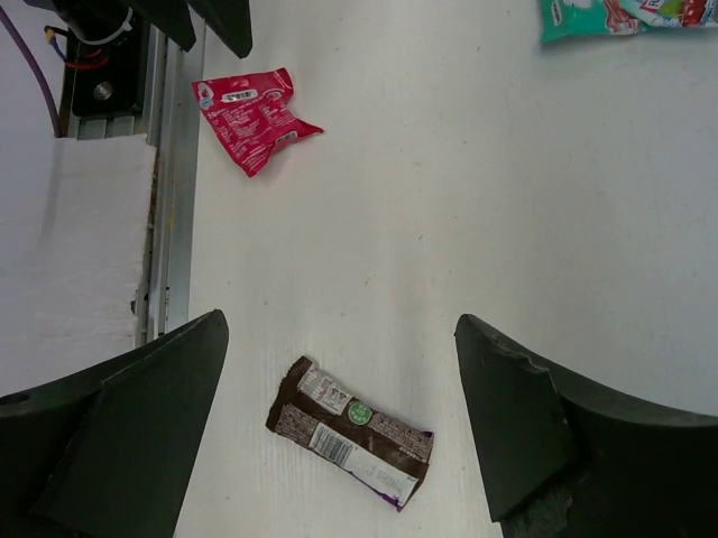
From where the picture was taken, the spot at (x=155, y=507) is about 9.9 cm away.
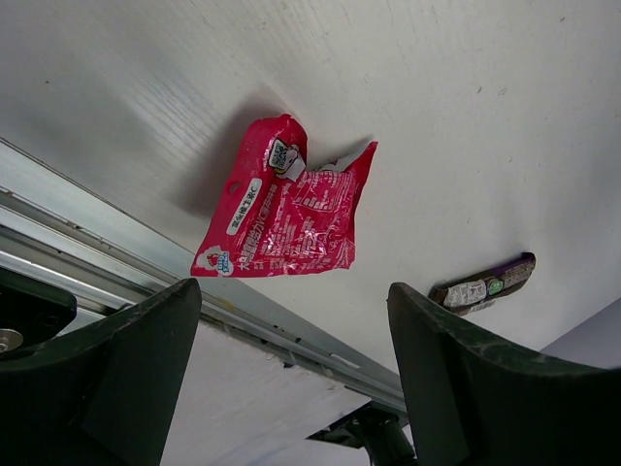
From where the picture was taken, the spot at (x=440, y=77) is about 20.2 cm away.
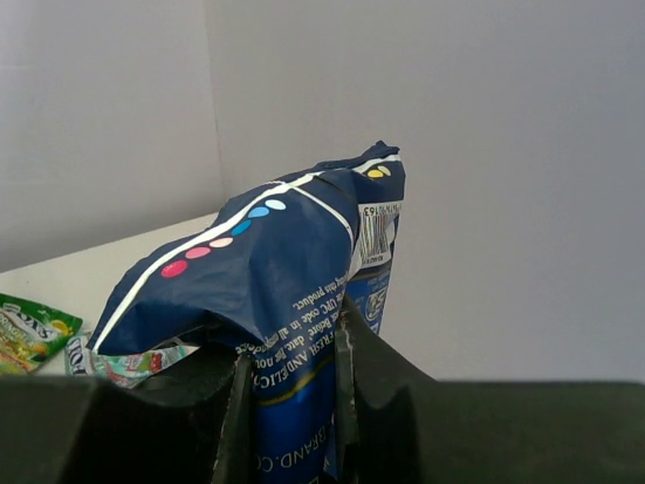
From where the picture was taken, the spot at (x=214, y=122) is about 91.3 cm away.
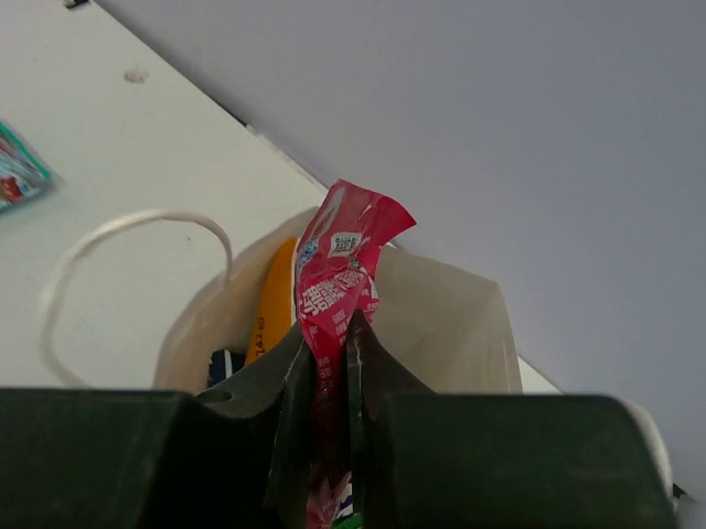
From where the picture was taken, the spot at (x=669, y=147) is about 29.3 cm away.
